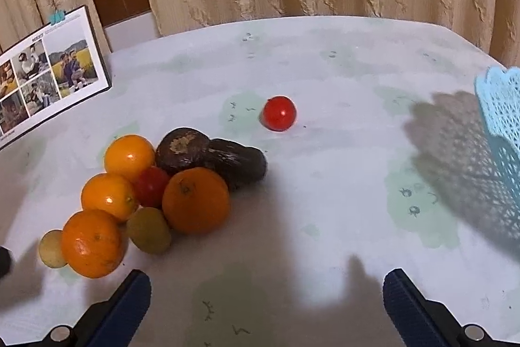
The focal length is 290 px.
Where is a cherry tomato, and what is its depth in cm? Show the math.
Location: (278, 113)
Edges: (272, 130), (287, 97)
Apparent size = √((287 - 272)² + (130 - 97)²) = 36 px
Real size ≈ 2.8 cm
Distance from the camera = focal length · real size / apparent size = 290 · 2.8 / 36 = 22.6 cm
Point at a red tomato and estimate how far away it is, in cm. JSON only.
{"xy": [150, 183], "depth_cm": 17.0}
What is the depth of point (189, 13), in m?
0.585
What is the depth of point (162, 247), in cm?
15.2
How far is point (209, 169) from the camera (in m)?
0.161
